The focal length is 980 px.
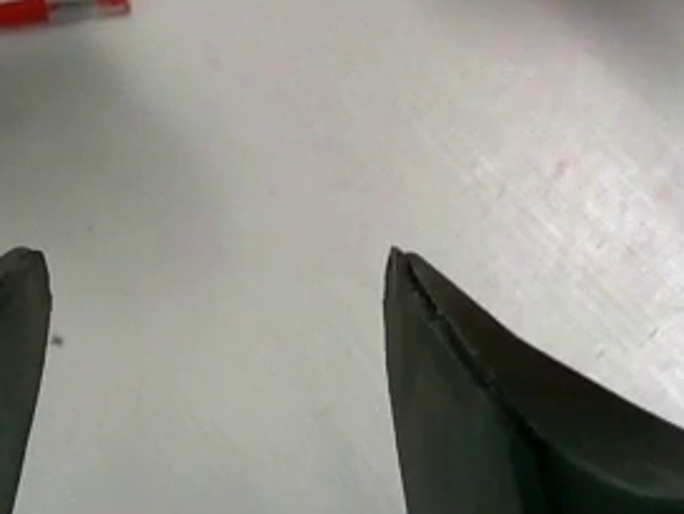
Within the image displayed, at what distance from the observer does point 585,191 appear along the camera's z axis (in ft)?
1.086

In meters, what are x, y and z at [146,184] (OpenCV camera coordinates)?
(-0.074, -0.028, 0.367)

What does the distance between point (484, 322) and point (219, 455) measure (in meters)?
0.236

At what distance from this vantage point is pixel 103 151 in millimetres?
374

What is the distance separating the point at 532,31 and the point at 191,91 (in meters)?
0.128

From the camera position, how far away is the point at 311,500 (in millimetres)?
328

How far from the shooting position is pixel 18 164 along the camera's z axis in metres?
0.382

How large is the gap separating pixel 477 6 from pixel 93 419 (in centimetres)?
20.3

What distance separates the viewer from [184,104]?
0.372 meters

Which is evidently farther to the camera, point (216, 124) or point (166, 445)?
point (216, 124)

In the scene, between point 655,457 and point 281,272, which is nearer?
point 655,457

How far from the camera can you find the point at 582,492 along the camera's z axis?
0.220 feet

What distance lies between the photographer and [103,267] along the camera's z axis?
36.3cm

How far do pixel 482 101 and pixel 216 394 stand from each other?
138mm

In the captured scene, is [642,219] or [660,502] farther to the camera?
[642,219]

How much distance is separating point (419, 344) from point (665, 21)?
0.254 metres

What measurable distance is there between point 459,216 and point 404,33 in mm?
73

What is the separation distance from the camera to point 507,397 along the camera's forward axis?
9.3cm

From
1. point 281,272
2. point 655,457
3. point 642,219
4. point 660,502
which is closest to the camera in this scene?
point 660,502

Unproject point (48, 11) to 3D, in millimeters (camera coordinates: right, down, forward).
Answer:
(-121, -101, 391)

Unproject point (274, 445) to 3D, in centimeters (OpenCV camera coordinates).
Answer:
(-2.3, 6.2, 33.5)

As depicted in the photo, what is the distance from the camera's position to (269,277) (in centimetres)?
34.8

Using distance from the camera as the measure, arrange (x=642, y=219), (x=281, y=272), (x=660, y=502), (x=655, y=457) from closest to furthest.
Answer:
(x=660, y=502), (x=655, y=457), (x=642, y=219), (x=281, y=272)
